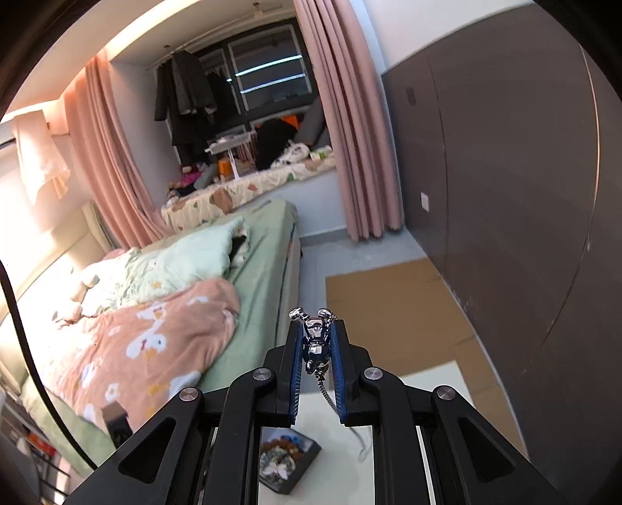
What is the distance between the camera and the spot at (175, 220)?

The depth is 174 cm.

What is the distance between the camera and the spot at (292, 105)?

The depth is 207 cm.

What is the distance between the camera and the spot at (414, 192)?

The depth is 137 cm.

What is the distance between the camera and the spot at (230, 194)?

The depth is 166 cm.

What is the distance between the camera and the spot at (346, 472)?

The depth is 29 cm.

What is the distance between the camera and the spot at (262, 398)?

The depth is 7 cm.

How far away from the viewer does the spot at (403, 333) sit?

About 101 cm from the camera.

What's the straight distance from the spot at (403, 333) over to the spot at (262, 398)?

~106 cm

